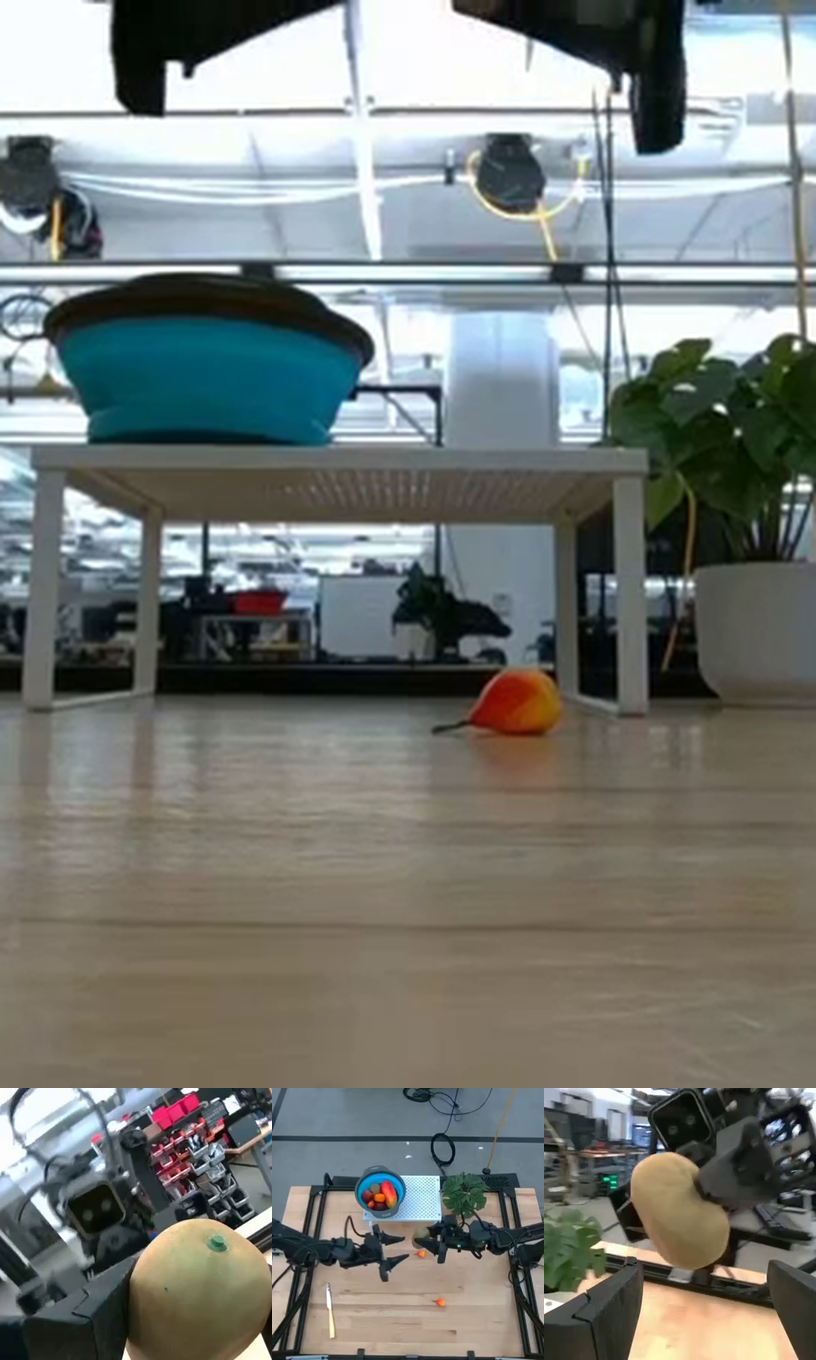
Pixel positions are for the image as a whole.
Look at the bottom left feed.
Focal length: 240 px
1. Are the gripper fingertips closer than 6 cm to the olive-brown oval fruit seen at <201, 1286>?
Yes.
